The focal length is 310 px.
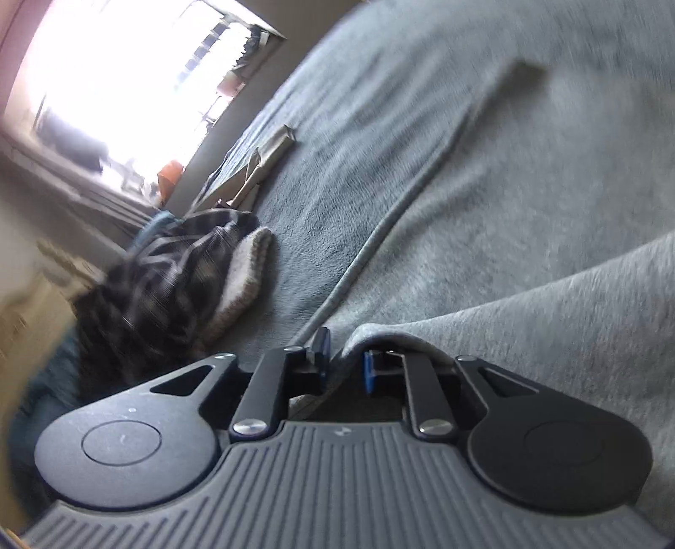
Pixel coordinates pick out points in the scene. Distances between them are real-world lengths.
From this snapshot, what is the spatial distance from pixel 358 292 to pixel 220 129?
1.96m

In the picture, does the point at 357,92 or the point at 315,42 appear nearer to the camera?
the point at 357,92

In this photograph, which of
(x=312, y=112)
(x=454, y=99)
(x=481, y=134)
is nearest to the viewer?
(x=481, y=134)

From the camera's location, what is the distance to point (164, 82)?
1972 mm

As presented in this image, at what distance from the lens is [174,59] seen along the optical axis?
189.9 centimetres

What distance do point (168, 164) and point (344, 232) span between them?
2.26 m

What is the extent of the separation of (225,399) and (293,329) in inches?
6.69

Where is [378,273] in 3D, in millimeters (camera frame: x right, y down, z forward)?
(24, 6, 196)

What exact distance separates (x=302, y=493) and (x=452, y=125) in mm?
234

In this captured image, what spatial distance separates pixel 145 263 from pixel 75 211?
199.3 cm

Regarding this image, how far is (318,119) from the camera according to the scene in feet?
1.50

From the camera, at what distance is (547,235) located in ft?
0.38

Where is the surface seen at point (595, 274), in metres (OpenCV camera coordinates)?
(0.096, 0.004, 0.089)

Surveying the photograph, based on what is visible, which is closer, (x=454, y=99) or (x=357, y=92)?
(x=454, y=99)

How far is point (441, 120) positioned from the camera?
0.22 m

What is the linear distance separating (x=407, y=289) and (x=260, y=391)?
0.386ft

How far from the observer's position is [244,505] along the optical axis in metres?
0.04

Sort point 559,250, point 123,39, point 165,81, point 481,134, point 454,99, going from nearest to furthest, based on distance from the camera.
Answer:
point 559,250, point 481,134, point 454,99, point 123,39, point 165,81

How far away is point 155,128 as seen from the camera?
210.5cm

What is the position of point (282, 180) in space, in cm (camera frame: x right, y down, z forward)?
(-8.5, -12.0, 43.5)

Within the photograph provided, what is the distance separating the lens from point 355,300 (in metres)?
0.20

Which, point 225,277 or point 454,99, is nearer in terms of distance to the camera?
point 454,99

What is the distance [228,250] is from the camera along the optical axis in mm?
389
